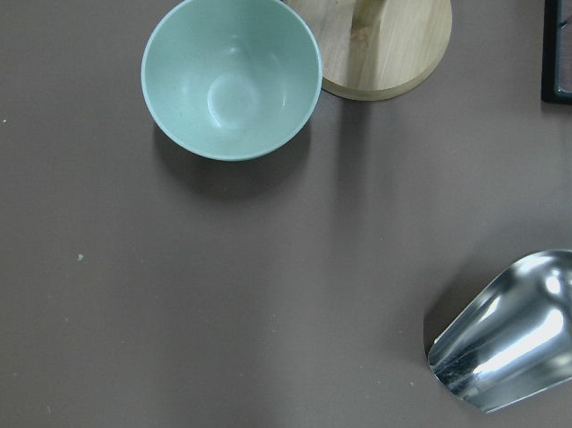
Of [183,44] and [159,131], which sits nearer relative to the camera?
[183,44]

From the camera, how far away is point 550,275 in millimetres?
330

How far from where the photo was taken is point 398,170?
1.180ft

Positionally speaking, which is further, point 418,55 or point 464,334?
point 418,55

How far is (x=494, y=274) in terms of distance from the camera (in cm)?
35.1

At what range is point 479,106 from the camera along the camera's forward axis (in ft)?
1.202

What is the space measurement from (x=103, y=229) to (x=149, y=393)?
0.141 metres

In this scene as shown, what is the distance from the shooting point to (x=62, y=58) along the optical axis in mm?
368

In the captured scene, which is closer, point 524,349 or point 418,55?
point 524,349

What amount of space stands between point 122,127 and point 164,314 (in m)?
0.165

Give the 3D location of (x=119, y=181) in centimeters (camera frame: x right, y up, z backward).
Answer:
(-14.3, 2.8, -35.7)

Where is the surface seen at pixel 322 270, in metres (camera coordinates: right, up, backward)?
(0.031, -0.047, -0.350)

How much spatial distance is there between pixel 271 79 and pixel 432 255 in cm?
20.2

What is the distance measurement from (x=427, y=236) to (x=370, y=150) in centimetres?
8.8

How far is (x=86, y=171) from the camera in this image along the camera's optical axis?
35.8 centimetres

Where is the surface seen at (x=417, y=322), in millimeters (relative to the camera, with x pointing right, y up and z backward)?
(109, -90, -346)

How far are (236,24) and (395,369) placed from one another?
31.0 centimetres

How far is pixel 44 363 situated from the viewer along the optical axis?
13.42 inches

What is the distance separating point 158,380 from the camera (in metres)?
0.340

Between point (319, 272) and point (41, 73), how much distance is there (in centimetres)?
30.0

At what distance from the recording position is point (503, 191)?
35.9cm
